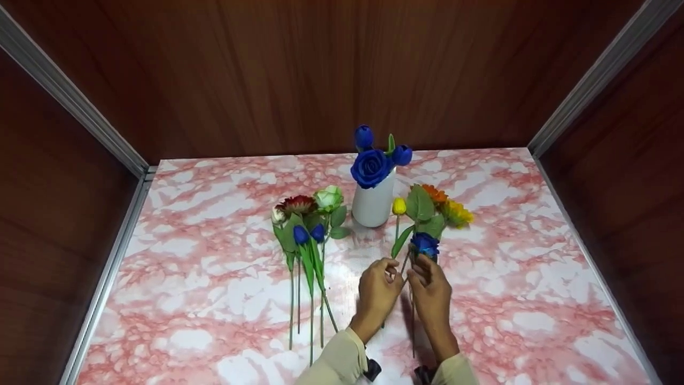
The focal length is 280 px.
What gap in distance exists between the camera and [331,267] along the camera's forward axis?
65.9 cm

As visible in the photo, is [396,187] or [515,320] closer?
[515,320]

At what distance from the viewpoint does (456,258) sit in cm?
66.6

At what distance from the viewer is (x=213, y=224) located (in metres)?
0.72

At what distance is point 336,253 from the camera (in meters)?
0.68

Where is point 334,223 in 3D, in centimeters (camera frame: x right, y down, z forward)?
(-0.5, 7.1, 71.3)

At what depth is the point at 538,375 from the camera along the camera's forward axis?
0.54m

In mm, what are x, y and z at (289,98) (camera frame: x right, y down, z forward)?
(-114, -234, 686)

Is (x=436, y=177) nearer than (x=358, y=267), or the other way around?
(x=358, y=267)

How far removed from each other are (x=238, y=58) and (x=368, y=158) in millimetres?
364

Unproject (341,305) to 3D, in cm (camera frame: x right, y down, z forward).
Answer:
(1.2, 24.1, 61.2)

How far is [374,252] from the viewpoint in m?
0.68

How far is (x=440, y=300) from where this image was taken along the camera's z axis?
493mm

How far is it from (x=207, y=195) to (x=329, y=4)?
550 millimetres

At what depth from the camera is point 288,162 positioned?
0.83 meters

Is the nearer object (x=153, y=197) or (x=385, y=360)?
(x=385, y=360)

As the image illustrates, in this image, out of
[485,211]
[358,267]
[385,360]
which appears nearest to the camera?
[385,360]

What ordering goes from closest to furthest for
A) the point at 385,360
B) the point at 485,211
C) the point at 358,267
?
the point at 385,360
the point at 358,267
the point at 485,211

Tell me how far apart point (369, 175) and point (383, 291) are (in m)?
0.21

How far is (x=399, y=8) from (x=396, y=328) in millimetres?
627

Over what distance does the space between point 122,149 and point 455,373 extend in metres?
0.91

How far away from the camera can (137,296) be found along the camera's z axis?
0.63m

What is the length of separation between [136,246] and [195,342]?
0.29 m
